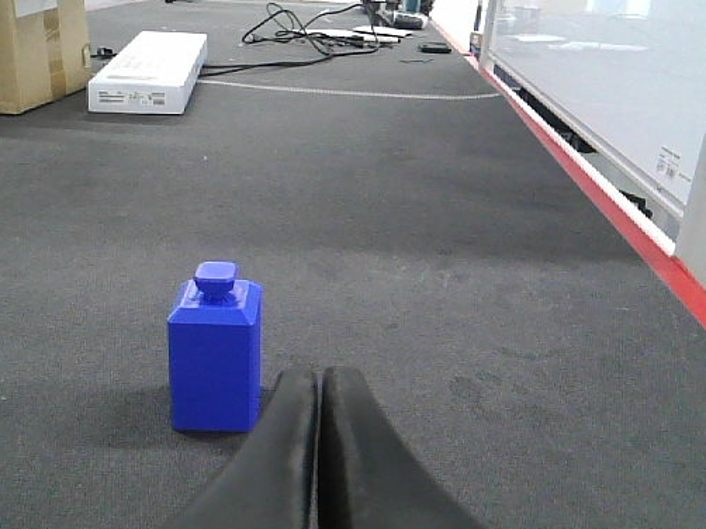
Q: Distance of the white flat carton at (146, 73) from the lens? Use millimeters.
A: It's about 1098 millimeters away.
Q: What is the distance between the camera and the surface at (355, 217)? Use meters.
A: Around 0.708 meters.
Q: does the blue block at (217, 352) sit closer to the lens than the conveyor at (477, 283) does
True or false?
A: True
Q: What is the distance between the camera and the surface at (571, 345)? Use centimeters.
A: It's about 50.1 centimeters away.
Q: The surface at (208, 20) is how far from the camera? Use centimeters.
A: Looks like 228.5 centimeters.
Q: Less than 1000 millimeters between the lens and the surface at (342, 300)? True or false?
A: True
